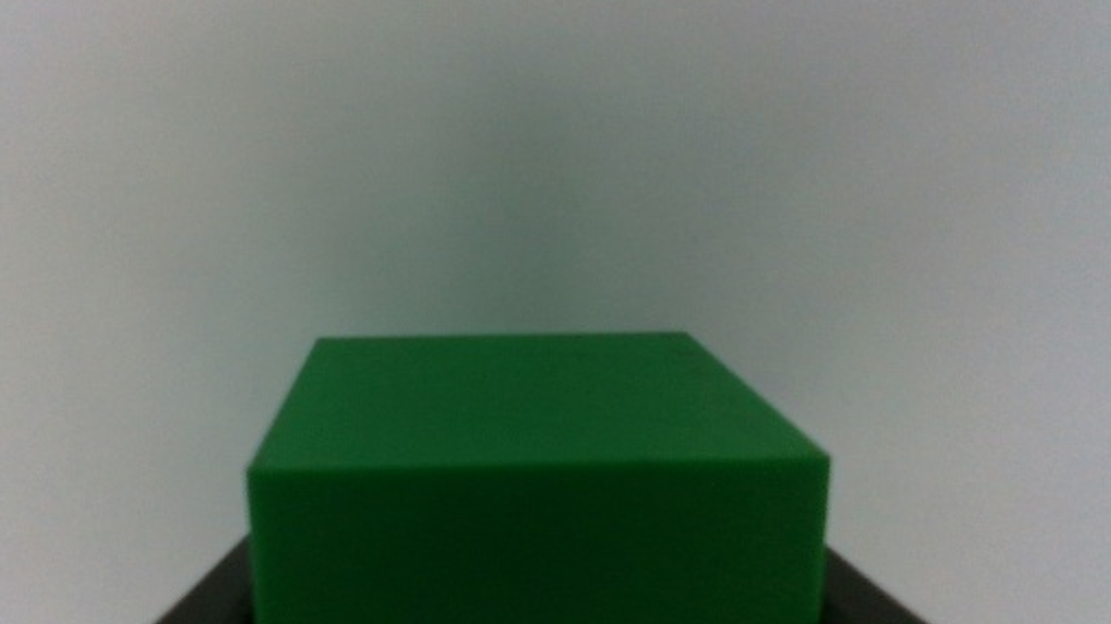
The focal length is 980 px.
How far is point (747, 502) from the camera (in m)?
0.11
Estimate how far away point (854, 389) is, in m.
0.18
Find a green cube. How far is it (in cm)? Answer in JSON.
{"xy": [535, 518], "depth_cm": 10.3}
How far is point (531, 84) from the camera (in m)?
0.17
